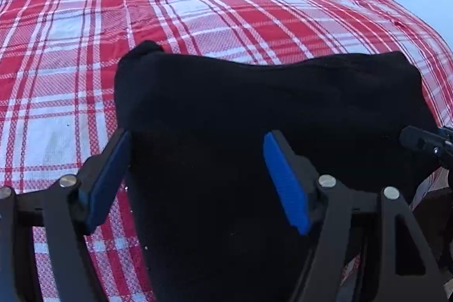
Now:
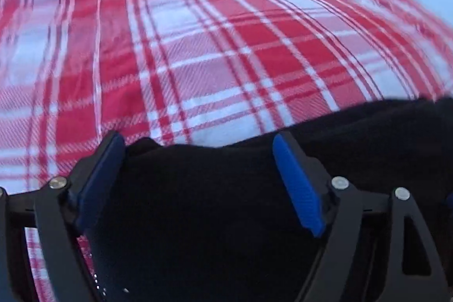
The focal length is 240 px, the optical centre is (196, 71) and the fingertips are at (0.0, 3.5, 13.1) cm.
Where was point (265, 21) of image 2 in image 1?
[262, 10]
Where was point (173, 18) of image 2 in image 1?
[188, 5]
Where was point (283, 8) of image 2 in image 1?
[274, 2]
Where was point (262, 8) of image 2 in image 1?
[258, 2]
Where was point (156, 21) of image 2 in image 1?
[175, 8]
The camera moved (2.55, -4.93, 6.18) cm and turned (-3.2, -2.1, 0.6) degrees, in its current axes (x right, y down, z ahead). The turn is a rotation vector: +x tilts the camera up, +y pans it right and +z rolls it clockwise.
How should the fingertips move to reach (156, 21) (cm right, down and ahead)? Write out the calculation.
Same point in image 1: (175, 8)
Lens distortion: small
Corrected for the turn = (175, 8) rotated by (3.2, 2.1, -0.6) degrees = (183, -6)
Disparity in x = 183 - 156 = 27 px
Pixels from centre = 183 - 196 = -13 px
Depth = (focal length * move right - pixels from centre * move ahead) / disparity = (240 * 2.55 - (-13) * 6.18) / 27 = (612 - (-80.34)) / 27 = 692.34 / 27 = 25.6 cm
Right of the camera ~ -4.4 cm
Down from the camera ~ -5.5 cm
From the fingertips = (right, down, depth) - fingertips = (-4.4, -5.5, 25.6) - (0.0, 3.5, 13.1) = (-4.4, -9.0, 12.5) cm
Between the fingers? no
